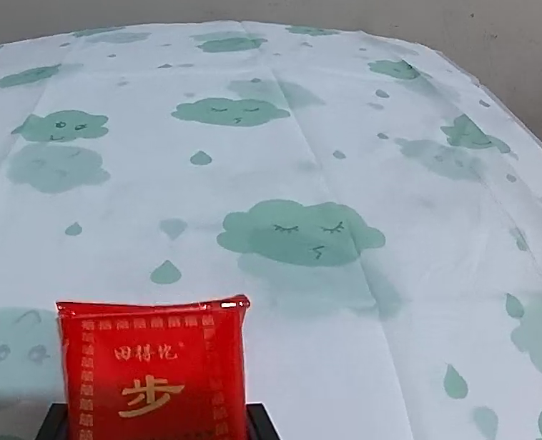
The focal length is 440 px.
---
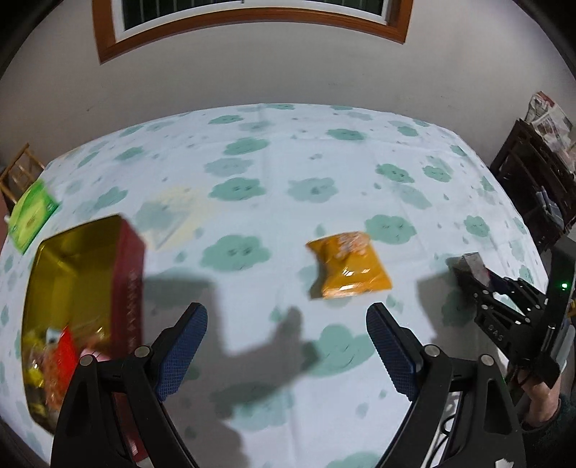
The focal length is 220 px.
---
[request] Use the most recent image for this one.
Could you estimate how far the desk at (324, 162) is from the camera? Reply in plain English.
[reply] I'd estimate 30.5 centimetres.
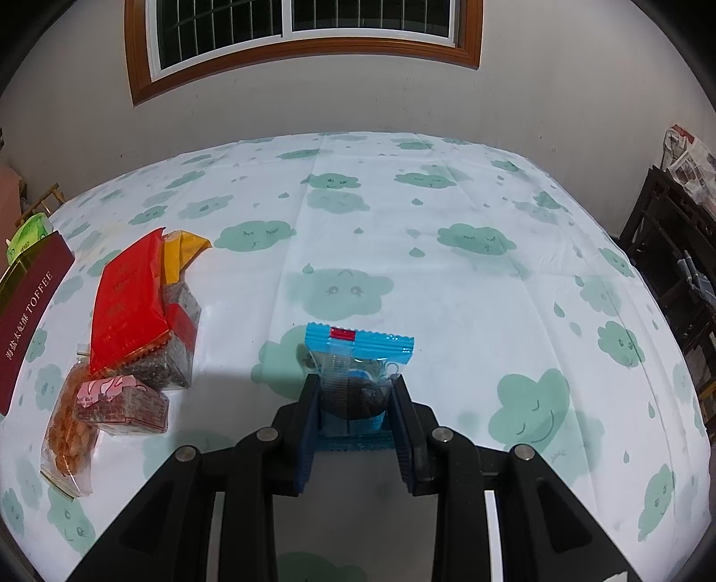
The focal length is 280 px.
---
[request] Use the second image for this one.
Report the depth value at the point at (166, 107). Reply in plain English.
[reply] 84.9 centimetres from the camera.
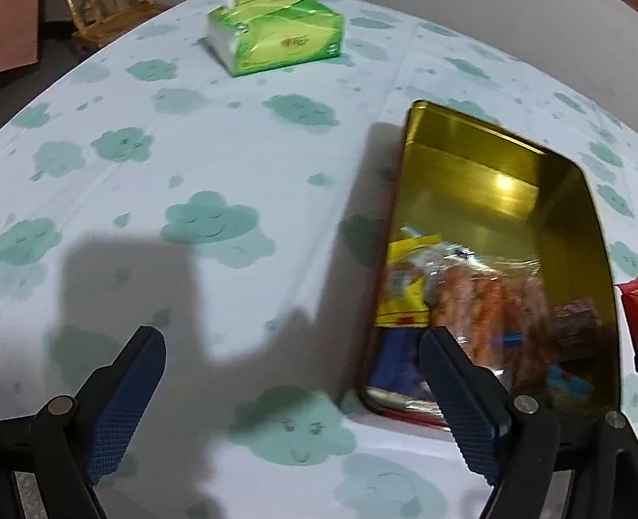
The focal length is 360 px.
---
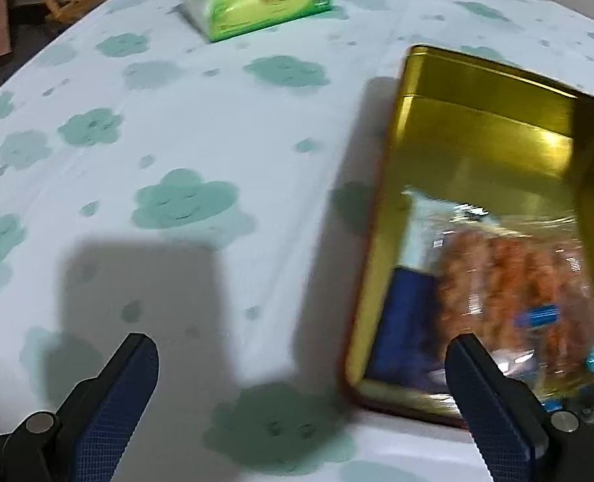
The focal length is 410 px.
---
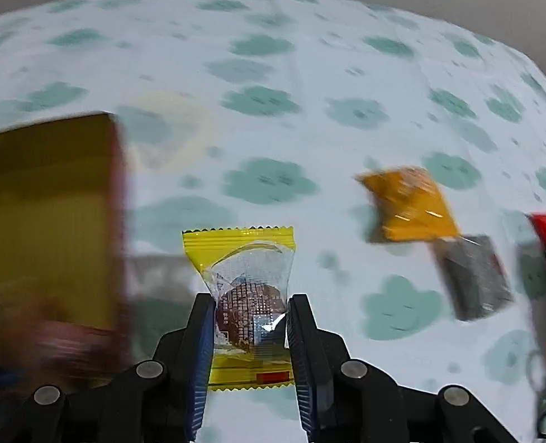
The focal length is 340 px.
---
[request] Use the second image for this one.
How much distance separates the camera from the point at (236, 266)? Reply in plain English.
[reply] 21.1 centimetres, roughly.
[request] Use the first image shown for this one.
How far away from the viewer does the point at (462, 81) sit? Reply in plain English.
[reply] It's about 40.9 centimetres away.
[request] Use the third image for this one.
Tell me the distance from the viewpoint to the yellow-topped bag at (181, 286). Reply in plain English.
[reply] 13.9 centimetres, roughly.
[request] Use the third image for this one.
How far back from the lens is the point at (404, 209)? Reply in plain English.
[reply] It's about 23.9 centimetres away.
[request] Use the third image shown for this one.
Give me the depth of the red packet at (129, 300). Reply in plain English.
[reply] The red packet at (129, 300) sits about 11.4 centimetres away.
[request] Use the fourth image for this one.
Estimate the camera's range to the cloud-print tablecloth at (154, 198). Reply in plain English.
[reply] 24.3 centimetres.
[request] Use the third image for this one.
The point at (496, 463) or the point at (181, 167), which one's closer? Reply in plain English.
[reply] That's the point at (496, 463).
